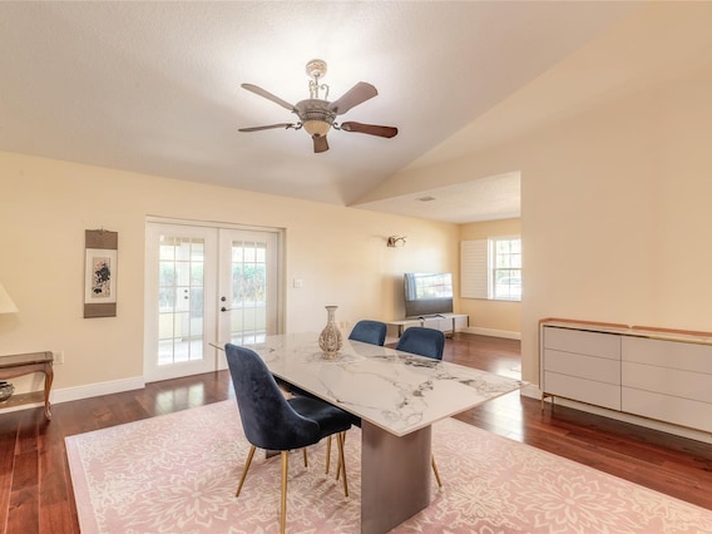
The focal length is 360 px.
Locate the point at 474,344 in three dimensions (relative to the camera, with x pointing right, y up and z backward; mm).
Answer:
(2141, -1389, -6444)

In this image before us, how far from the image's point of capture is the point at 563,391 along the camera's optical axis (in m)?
3.23

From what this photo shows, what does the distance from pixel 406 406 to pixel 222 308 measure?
379 centimetres

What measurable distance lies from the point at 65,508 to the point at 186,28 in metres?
2.95

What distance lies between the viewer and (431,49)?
2.75 metres

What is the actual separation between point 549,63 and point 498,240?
15.3 feet

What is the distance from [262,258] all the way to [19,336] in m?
2.65

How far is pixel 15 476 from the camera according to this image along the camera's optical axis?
2337mm

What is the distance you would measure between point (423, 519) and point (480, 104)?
3461 millimetres

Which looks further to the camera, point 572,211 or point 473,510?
point 572,211

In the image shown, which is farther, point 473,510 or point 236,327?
point 236,327

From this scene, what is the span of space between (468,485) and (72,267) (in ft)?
13.4

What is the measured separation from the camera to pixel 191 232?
15.1 ft

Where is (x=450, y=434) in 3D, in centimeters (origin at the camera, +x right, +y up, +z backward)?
(76, -133, -286)

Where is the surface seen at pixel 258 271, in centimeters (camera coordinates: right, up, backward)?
(-138, -6, -519)

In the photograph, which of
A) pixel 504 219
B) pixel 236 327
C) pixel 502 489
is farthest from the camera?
pixel 504 219

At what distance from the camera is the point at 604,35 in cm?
268

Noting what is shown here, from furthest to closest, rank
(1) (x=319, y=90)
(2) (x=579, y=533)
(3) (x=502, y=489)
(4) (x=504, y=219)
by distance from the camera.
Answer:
(4) (x=504, y=219) > (1) (x=319, y=90) > (3) (x=502, y=489) > (2) (x=579, y=533)

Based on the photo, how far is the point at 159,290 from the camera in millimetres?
4389

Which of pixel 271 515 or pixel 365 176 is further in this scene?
pixel 365 176

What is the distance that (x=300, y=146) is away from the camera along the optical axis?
4.05m

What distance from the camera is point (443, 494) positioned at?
6.80ft

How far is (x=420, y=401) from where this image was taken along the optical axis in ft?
5.28
